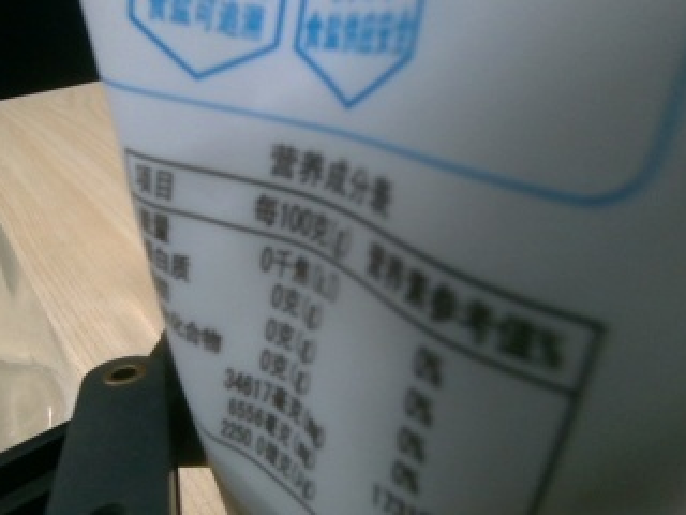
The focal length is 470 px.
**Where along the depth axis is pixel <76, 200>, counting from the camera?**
approx. 11.2 inches

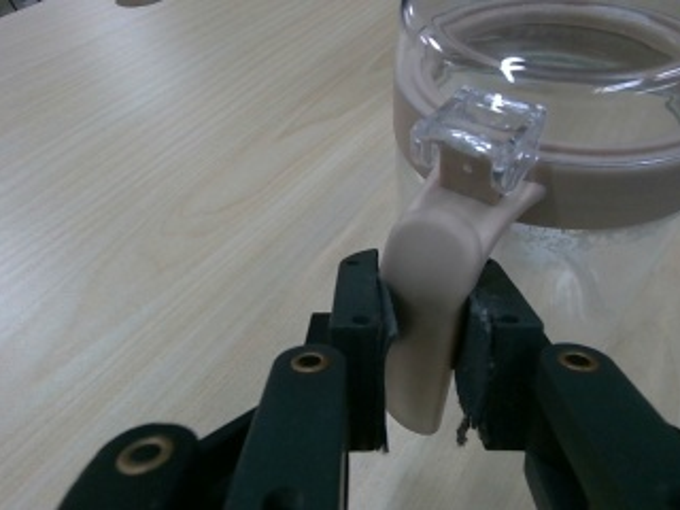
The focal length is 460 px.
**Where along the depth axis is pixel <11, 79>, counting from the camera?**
approx. 13.0 inches

